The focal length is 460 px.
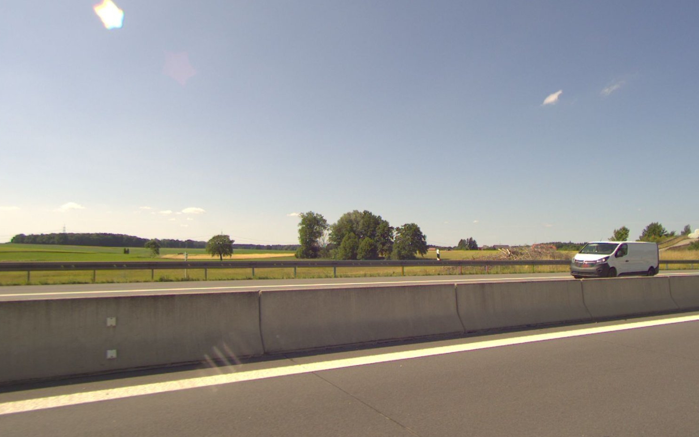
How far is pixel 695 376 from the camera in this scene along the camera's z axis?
5.17 meters

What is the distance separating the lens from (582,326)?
26.6ft

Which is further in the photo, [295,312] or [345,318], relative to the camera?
[345,318]

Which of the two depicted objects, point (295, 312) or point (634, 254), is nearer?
point (295, 312)

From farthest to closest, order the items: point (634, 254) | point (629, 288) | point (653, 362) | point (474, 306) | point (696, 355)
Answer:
1. point (634, 254)
2. point (629, 288)
3. point (474, 306)
4. point (696, 355)
5. point (653, 362)

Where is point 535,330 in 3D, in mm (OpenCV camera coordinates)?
(3111, 1808, 7656)

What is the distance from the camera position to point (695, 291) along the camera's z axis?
39.4 feet

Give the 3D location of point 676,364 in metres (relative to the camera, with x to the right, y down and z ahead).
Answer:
(4.11, 1.76, 5.73)

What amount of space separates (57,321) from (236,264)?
14.6 meters

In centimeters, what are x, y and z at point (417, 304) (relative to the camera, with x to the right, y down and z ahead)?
(109, 134, 746)

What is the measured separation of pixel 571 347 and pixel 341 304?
3319 millimetres

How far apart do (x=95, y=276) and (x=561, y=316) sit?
1628 cm

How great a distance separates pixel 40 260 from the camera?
15944 mm

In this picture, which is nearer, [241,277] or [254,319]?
[254,319]

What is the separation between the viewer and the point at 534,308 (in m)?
8.75

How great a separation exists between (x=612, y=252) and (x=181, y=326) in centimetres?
2353

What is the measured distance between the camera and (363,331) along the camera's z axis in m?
6.73

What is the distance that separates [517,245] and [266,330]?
51419 millimetres

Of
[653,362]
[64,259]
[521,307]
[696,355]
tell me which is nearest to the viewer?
[653,362]

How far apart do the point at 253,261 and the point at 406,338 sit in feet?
45.5

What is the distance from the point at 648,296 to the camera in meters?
10.9

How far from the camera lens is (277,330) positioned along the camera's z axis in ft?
20.1

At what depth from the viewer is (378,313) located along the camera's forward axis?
7.01 metres
